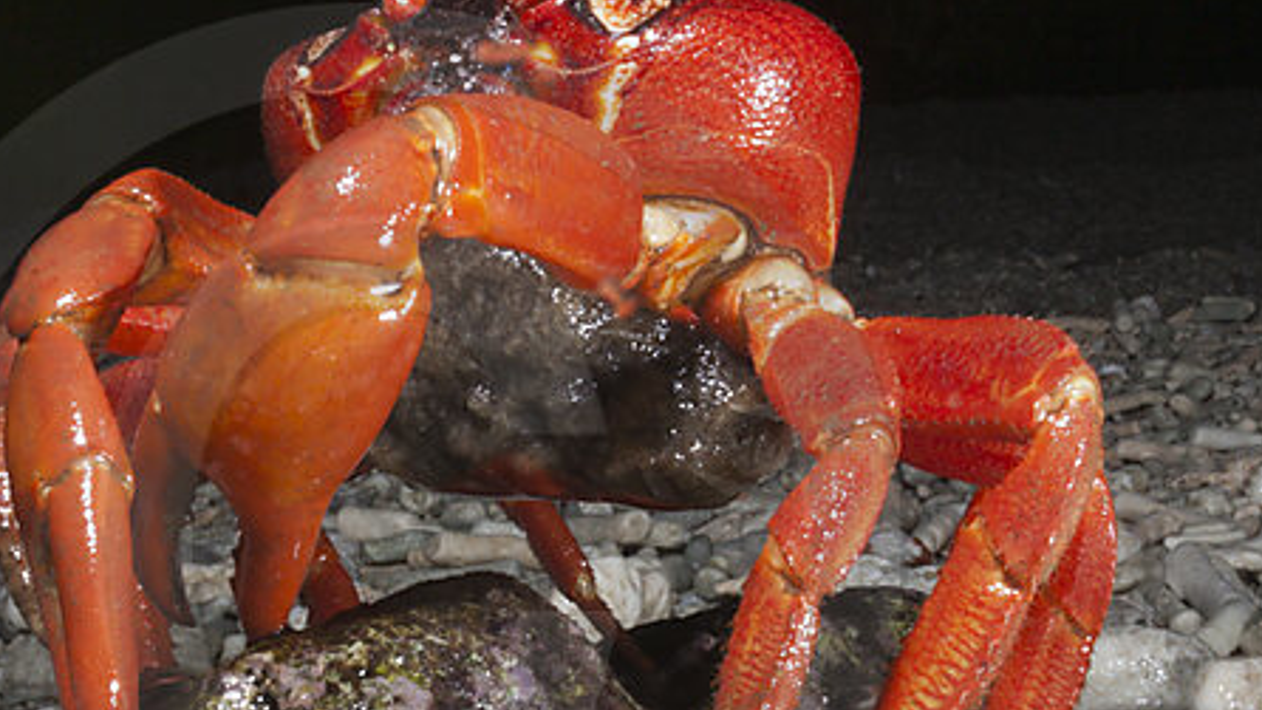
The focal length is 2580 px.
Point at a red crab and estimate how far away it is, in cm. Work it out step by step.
Position in the image: (612, 258)
Edge pixels: (7, 312), (1096, 403)
Apparent size = √((1096 - 7)² + (403 - 312)²) = 1093 px
Real size ≈ 18.0 cm
Distance = focal length × real size / apparent size = 2580 × 18.0 / 1093 = 42.5 cm
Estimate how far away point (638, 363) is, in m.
0.44
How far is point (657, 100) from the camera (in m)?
0.45
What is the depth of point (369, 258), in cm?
37.6
